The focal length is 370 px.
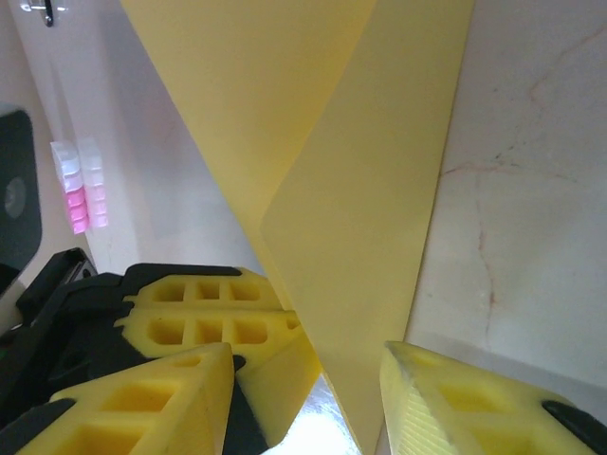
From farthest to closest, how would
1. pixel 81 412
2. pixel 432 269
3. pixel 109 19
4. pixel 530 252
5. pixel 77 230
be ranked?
pixel 77 230 > pixel 109 19 > pixel 432 269 > pixel 530 252 > pixel 81 412

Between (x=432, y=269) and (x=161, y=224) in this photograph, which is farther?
(x=161, y=224)

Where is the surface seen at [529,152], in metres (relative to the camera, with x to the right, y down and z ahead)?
(0.049, -0.016, 0.080)

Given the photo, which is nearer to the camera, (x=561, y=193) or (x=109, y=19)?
(x=561, y=193)

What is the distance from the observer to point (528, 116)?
0.255 ft

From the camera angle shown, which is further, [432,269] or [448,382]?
[432,269]

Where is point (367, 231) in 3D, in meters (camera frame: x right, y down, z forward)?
(0.017, 0.001, 0.097)

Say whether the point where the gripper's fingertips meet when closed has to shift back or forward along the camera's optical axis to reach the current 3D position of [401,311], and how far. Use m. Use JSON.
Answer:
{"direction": "forward", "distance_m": 0.022}

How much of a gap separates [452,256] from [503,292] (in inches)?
0.60

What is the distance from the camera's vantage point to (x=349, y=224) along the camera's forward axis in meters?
0.094

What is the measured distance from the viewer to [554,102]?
74 mm

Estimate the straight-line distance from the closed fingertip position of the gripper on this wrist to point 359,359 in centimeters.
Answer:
2.9

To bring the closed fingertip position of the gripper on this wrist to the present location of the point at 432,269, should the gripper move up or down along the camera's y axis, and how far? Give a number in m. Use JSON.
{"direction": "up", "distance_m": 0.021}

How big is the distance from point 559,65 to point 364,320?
0.254 ft

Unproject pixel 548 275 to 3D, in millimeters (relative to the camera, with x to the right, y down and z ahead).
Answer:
(56, 11, 84)

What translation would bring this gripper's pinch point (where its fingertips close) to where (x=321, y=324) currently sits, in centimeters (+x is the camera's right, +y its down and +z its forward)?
(0.4, -0.6, 1.0)

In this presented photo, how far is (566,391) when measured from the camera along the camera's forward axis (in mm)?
89

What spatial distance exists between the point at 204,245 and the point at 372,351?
0.147 meters

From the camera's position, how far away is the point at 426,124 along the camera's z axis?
0.291 feet

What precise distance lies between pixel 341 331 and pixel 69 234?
26.10 inches

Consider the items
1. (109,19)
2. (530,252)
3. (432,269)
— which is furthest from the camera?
(109,19)

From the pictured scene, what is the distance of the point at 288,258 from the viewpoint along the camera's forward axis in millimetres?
92

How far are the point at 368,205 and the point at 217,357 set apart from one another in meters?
0.050

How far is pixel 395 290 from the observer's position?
111 mm

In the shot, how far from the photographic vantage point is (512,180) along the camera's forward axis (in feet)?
0.276

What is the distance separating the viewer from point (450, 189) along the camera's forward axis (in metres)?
0.096
